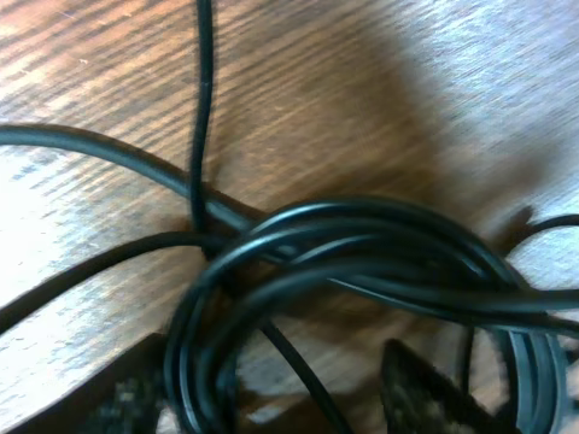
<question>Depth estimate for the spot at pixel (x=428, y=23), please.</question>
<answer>roughly 0.101 meters</answer>
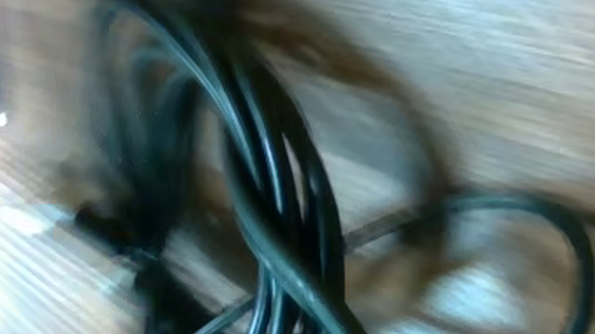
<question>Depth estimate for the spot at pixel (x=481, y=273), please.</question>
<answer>roughly 0.105 meters</answer>
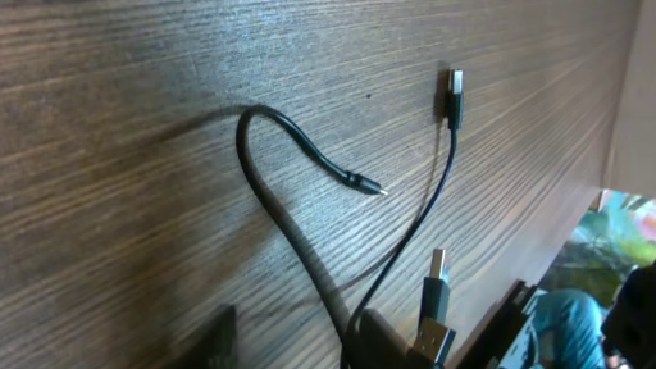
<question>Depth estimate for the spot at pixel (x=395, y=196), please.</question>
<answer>roughly 0.228 meters</answer>
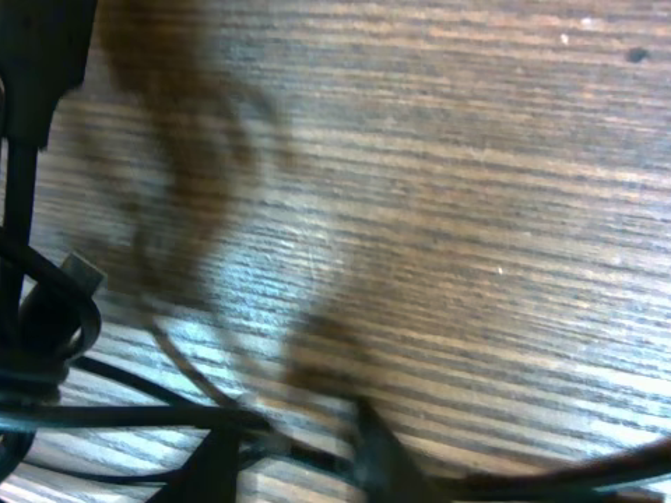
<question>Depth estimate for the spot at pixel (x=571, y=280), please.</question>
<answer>roughly 0.081 meters</answer>
